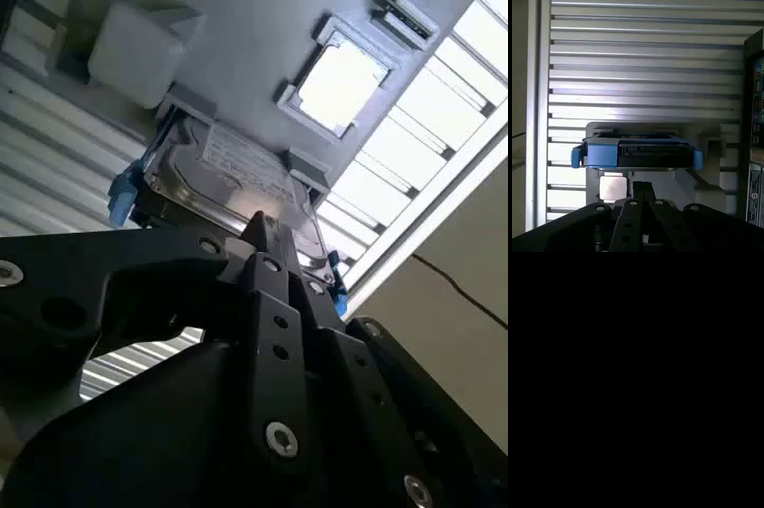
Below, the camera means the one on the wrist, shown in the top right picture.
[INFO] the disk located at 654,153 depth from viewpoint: 18.6 centimeters
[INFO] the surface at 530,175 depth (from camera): 32.7 centimeters
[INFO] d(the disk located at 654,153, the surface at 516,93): 113.7 centimeters
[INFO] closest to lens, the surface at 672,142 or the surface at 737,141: the surface at 672,142
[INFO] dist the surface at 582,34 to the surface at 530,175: 24.3 centimeters
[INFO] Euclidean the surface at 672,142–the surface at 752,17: 26.9 centimeters
